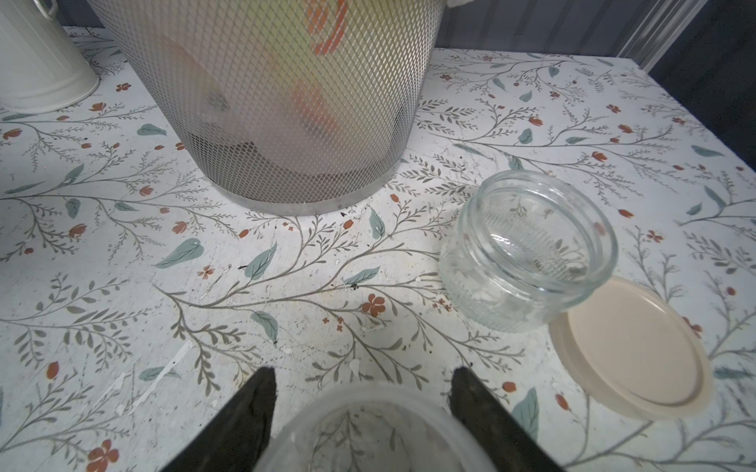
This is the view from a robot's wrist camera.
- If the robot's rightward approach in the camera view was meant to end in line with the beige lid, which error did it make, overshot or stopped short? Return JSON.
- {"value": "stopped short"}
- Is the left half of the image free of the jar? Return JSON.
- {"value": "yes"}
